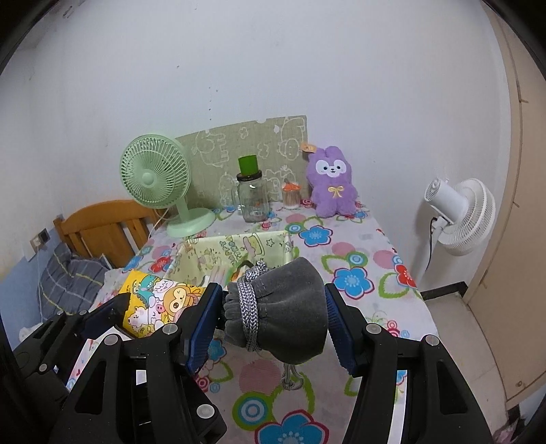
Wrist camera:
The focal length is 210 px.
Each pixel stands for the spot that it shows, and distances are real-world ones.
1. Calculate the distance from the spot at pixel [272, 124] to the spot at pixel [233, 365].
631 mm
2. Check the photo: how much farther is the spot at pixel [272, 124] than the spot at pixel [224, 411]?
398 mm
3. The spot at pixel [410, 282] and the spot at pixel [221, 269]: distance?
371 mm
